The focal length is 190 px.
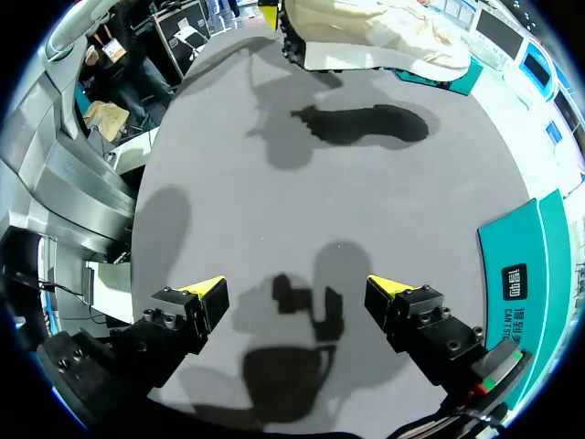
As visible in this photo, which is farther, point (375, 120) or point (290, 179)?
point (375, 120)

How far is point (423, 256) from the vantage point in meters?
0.225

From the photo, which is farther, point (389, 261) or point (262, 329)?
point (389, 261)

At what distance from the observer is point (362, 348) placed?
0.190m

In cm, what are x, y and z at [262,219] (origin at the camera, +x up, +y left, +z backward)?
(-1.2, 4.6, -26.0)

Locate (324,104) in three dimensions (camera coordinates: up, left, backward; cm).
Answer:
(20.2, -5.4, -33.2)

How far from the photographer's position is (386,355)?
18.2cm

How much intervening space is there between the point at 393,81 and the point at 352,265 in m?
0.446

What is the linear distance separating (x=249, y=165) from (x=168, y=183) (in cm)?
15.8

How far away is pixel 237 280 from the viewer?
0.232 metres

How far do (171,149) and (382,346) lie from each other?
1.616 feet

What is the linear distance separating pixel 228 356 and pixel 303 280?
0.500 ft

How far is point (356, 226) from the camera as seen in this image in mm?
248

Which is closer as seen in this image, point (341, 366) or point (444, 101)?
point (341, 366)

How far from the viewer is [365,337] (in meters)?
0.196

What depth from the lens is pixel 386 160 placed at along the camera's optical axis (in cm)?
28.1

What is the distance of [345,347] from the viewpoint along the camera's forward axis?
19.3cm

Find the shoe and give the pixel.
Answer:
(366, 31)
